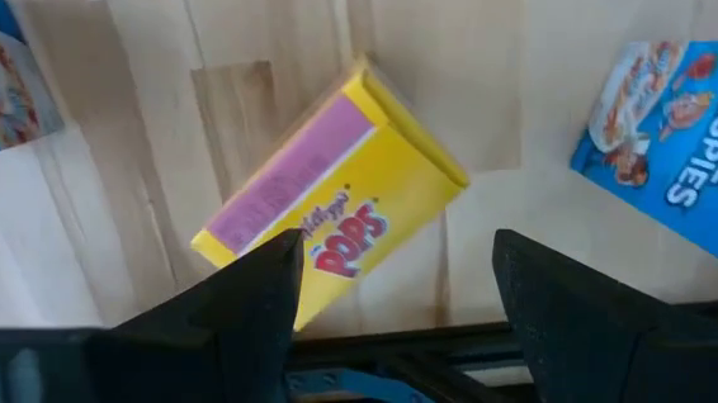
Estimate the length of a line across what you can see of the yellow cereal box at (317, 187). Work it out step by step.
Real size ≈ 4.3 cm
Endpoints: (278, 151), (387, 253)
Size in pixels = √((387 − 278)² + (253 − 151)²) = 149 px
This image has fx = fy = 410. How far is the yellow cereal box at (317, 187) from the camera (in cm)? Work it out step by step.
Depth = focal length × real size ÷ size in pixels = 410 × 4.3 ÷ 149 = 11.8 cm
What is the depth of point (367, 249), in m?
0.12
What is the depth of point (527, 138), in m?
0.23
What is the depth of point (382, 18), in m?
0.21
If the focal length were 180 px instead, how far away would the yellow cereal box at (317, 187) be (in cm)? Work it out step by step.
Depth = focal length × real size ÷ size in pixels = 180 × 4.3 ÷ 149 = 5.2 cm
